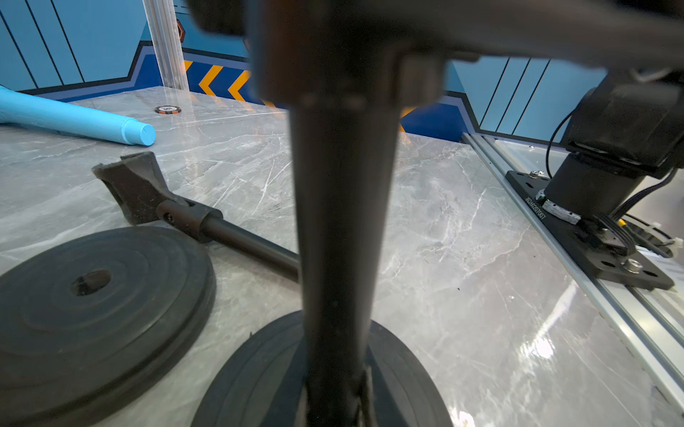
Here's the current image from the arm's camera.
forward distance from fingertips along the gripper's pointing direction to the mounting plate at 533,201 (cm):
21.3
the mounting plate at 533,201 L/R of the gripper:
right
